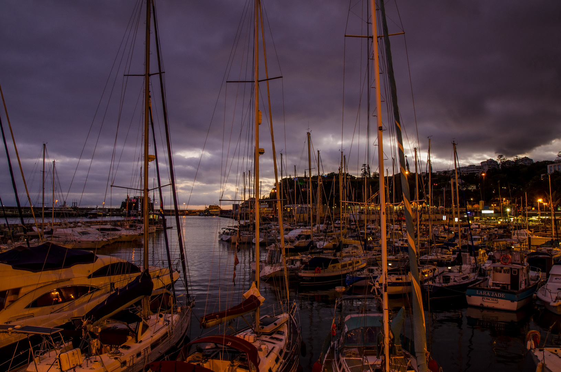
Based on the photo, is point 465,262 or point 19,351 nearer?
point 19,351

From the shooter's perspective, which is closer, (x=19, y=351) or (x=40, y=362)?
(x=40, y=362)

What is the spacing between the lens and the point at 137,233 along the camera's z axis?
64.5 meters

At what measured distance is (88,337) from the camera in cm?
915

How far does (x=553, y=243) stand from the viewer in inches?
1478

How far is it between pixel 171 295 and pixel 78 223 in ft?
263

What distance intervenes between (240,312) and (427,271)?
18.2m

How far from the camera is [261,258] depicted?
41.1 metres

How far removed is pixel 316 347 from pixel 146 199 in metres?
10.2

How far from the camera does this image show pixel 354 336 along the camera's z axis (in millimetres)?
10234

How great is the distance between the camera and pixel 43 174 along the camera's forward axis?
133 ft

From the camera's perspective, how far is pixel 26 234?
54.8ft

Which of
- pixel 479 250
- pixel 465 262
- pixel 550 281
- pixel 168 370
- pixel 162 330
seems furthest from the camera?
pixel 479 250

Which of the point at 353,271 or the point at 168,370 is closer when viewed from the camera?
the point at 168,370

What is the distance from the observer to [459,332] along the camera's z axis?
16.5m

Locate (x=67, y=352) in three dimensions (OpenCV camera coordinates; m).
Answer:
(-5.63, 4.40, 8.16)

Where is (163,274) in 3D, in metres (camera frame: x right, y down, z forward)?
(-7.31, 5.51, 19.39)

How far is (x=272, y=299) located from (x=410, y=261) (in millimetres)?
17165

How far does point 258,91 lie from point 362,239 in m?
33.8

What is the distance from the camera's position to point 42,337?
30.6 feet

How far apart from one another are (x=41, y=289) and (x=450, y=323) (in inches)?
824

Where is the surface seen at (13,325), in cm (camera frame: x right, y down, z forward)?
(-811, 422, 938)

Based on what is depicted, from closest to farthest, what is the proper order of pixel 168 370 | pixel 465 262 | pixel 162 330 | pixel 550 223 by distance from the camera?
pixel 168 370
pixel 162 330
pixel 465 262
pixel 550 223
